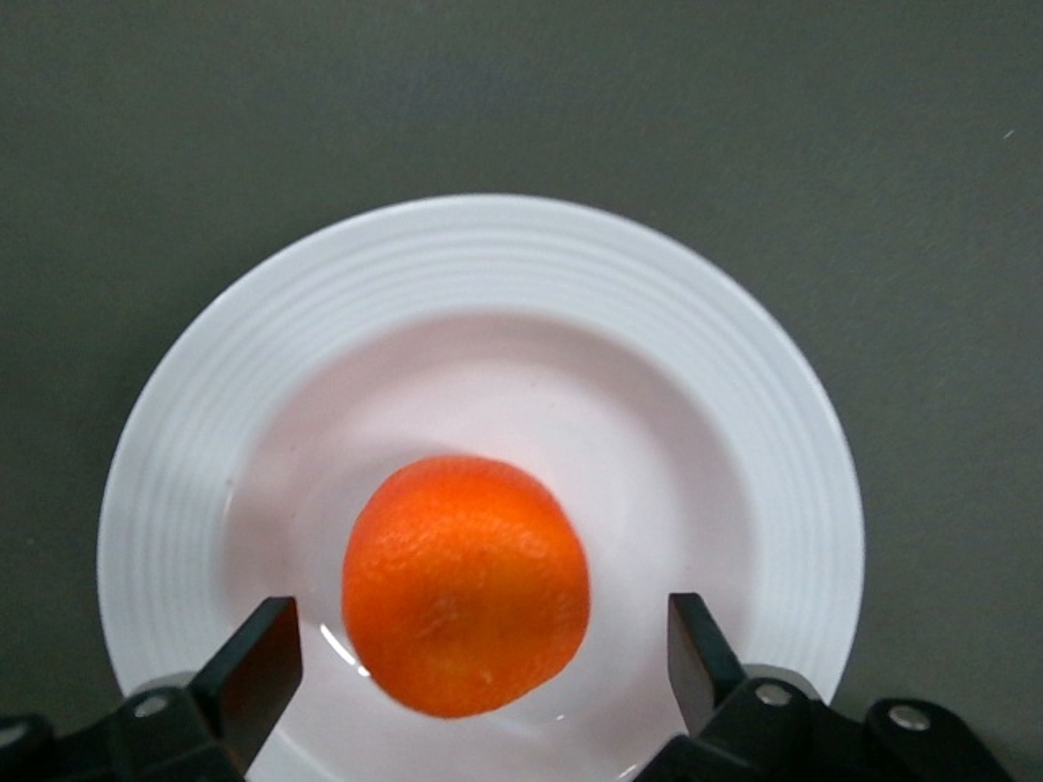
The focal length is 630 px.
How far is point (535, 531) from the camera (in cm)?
16.2
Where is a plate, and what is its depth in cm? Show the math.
Position in the image: (545, 334)
Edge pixels: (106, 488), (858, 488)
Apparent span = 858 − 106 = 752 px
True span ≈ 21.0 cm
Distance = focal length × true span ÷ apparent span = 630 × 21.0 ÷ 752 = 17.6 cm
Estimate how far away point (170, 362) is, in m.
0.164
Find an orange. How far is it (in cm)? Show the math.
Position in the image: (465, 601)
Edge pixels: (466, 456), (466, 714)
Apparent span = 714 − 456 = 258 px
True span ≈ 6.7 cm
Distance = focal length × true span ÷ apparent span = 630 × 6.7 ÷ 258 = 16.4 cm
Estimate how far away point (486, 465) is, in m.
0.182
